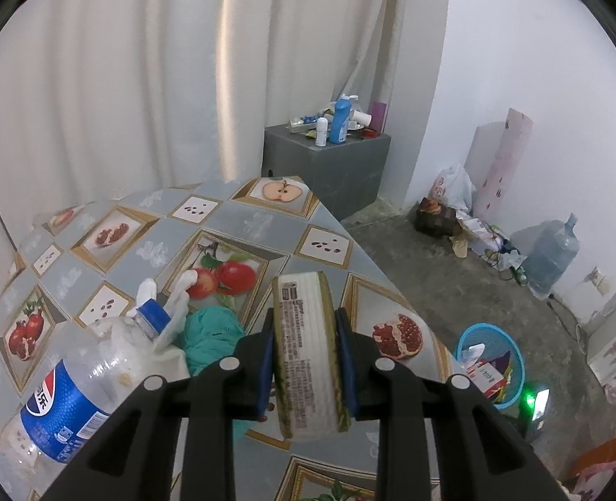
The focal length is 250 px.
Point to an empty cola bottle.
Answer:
(77, 382)

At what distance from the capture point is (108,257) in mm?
263

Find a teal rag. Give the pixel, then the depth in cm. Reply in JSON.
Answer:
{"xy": [210, 335], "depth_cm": 16.8}

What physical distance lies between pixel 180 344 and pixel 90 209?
1.263ft

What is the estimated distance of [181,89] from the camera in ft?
2.192

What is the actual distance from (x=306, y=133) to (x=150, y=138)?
61.2 centimetres

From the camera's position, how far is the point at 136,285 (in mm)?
238

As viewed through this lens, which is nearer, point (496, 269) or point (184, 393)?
point (184, 393)

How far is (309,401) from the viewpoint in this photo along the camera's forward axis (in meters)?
0.083

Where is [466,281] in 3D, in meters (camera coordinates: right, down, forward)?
(0.701, 0.131, 0.946)

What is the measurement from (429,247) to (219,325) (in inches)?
44.16

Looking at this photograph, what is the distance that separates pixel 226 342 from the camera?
0.164m

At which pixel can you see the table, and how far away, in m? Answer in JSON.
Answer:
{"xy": [257, 222], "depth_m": 0.342}

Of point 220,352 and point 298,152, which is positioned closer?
point 220,352

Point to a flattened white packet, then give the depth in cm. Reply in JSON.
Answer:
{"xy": [309, 349], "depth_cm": 9.6}

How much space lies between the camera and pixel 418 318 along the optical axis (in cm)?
25.4

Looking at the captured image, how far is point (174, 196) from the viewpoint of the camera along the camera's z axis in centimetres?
37.6

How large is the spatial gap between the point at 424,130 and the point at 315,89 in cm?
55.1

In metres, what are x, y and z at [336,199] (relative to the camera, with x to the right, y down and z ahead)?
(0.122, -0.215, 1.040)

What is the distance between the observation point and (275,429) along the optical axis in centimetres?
15.7

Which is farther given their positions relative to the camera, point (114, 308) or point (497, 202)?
point (497, 202)
